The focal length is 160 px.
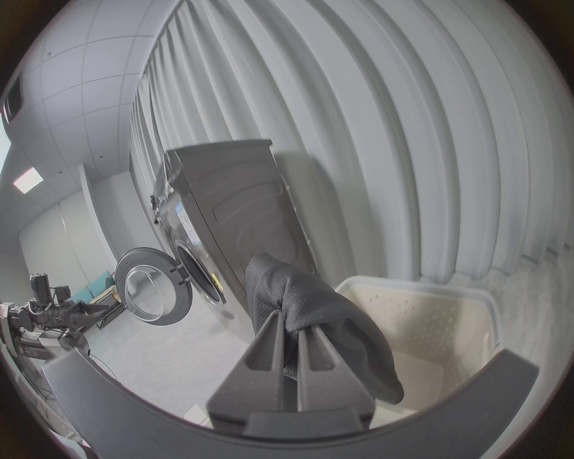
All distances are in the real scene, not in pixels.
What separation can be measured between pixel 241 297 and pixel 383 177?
25.42 inches

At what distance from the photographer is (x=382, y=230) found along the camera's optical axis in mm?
657

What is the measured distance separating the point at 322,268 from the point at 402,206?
1.660 ft

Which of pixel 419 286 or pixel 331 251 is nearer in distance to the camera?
pixel 419 286

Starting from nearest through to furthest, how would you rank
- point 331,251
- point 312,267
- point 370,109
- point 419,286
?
1. point 419,286
2. point 370,109
3. point 312,267
4. point 331,251

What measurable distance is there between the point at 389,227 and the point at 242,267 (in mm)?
612

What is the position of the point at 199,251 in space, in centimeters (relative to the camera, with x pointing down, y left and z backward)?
(6.2, 23.5, -38.0)

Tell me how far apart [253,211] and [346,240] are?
46.2cm

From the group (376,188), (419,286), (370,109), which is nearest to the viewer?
(419,286)

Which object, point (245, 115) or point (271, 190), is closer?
point (271, 190)

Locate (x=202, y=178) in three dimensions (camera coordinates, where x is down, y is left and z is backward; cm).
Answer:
(-12.6, 21.5, -35.1)

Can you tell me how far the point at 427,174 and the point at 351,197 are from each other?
319 mm

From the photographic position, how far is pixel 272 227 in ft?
1.714

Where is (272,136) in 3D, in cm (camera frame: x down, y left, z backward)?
(-42.6, 7.2, -65.3)

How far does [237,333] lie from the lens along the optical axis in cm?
67.7

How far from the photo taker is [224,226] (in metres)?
0.389

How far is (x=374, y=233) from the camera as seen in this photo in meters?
0.687

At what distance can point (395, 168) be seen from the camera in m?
0.464

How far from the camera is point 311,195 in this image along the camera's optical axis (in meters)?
0.737

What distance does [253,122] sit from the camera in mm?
743

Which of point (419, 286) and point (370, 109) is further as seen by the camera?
point (370, 109)

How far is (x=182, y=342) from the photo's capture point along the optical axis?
0.806 metres

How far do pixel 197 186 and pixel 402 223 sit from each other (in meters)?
0.709
